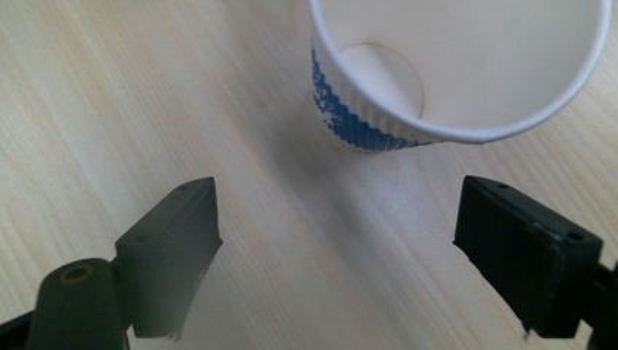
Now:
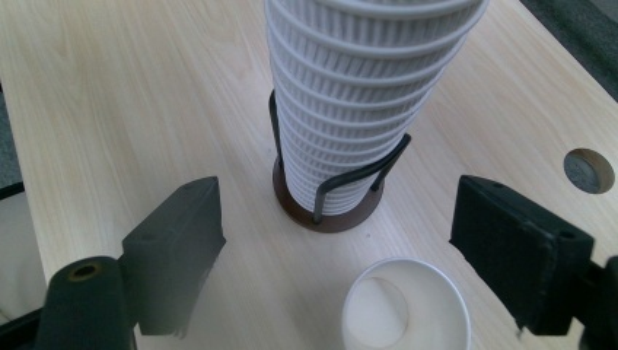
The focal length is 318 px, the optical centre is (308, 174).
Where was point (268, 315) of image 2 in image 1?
[190, 113]
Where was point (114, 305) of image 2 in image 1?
on the gripper
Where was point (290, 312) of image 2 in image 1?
[228, 106]
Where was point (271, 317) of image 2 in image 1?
[196, 115]
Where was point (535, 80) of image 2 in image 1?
out of view
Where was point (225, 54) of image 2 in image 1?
out of view
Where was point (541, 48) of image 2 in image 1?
out of view
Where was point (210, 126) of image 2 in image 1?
out of view
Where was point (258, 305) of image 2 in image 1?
[171, 98]
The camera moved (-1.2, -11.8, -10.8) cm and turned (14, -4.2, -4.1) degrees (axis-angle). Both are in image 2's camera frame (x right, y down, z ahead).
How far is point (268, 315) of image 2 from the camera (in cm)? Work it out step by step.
In image 1: (190, 113)
Lens distortion: small
With the camera's turn undone = (190, 113) rotated by (-14, 4.2, 4.1) degrees = (220, 185)
Shift in y = 185 − 315 = -130 px
Pixels from centre = 185 − 174 = 11 px
Depth = (focal length × move down − pixels from centre × move ahead) / shift = (318 × (-11.8) − 11 × (-10.8)) / (-130) = (-3752.4 − (-118.8)) / (-130) = -3633.6 / (-130) = 28.0 cm
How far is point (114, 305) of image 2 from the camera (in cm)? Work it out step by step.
In image 1: it moves with the camera, so can't triangulate
Estimated depth ≈ 5.0 cm
